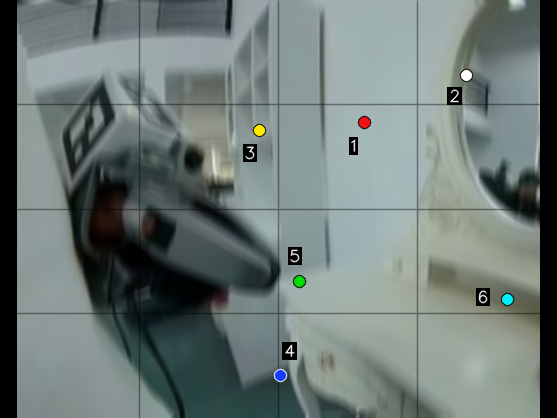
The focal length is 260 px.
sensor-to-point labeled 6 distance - 44 cm
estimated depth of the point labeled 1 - 104 cm
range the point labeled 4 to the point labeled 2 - 161 cm
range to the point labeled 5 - 74 cm
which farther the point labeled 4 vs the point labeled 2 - The point labeled 4
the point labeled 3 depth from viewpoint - 153 cm
